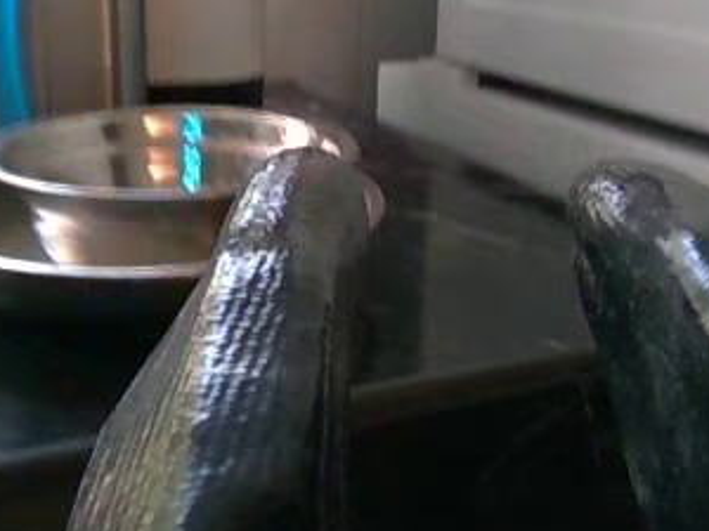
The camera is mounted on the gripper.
Guess how far the surface at (532, 43) is from the lens.
(A) 60 cm
(B) 38 cm
(C) 95 cm
(D) 151 cm
(A)
distance camera the surface at (660, 192)
(A) 5 cm
(B) 9 cm
(B)
Of the surface at (126, 8) and the surface at (353, 22), which sits deeper in the scene?
(A) the surface at (353, 22)
(B) the surface at (126, 8)
(A)
I'd like to know which is nearer the camera: the surface at (384, 376) or the surface at (315, 324).
(A) the surface at (384, 376)
(B) the surface at (315, 324)
(B)
Taking 14 cm as the threshold, is the surface at (670, 300) beyond it from the camera?
(A) Yes
(B) No
(B)
